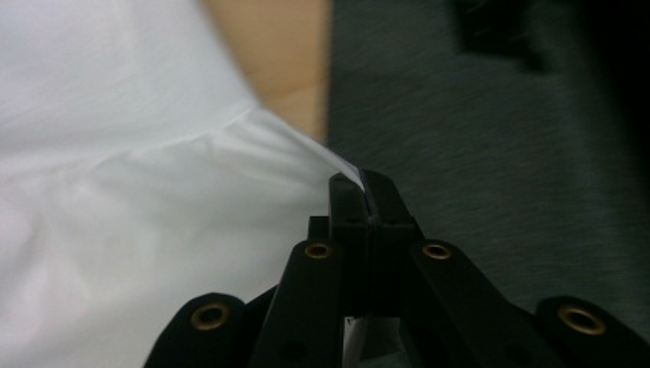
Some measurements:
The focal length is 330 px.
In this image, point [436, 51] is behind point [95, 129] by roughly 103.2 centimetres.
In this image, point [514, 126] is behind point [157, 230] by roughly 94.4 centimetres.
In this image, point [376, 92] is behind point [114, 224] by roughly 93.3 centimetres.
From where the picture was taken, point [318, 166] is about 17.2 centimetres away.
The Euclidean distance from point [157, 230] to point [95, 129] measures 7.1 centimetres.
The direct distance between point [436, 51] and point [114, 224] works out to 127.3 centimetres.
